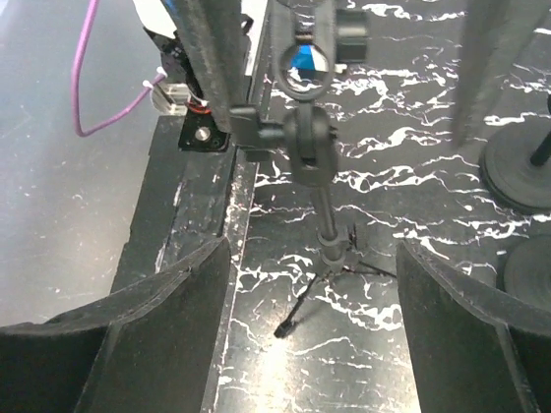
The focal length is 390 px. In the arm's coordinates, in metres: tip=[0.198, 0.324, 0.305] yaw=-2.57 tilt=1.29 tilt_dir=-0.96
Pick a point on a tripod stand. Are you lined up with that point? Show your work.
Tripod stand: at (337, 34)
Going straight down, the gripper lands at: (347, 327)
Offset right in the picture ≈ 0.015 m (measured in the arm's xy plane; from this camera angle, the point appears left of the landing spot)
Offset up in the picture ≈ 0.057 m
Picture right, in the arm's axes = (cos(yaw), sin(yaw)) = (cos(-2.57), sin(-2.57)) = (-0.841, -0.541)
Picture up, in the arm's axes = (-sin(yaw), cos(yaw)) = (0.541, -0.841)
Move = offset right * picture right + offset up * picture up = 0.015 * (-0.841, -0.541) + 0.057 * (0.541, -0.841) = (0.018, -0.056) m
Target = tip + move = (0.198, 0.324) + (0.018, -0.056) = (0.216, 0.268) m
Length of the move = sqrt(0.018^2 + (-0.056)^2) = 0.059 m
Lined up (within 0.02 m)? 0.059 >= 0.02, so no
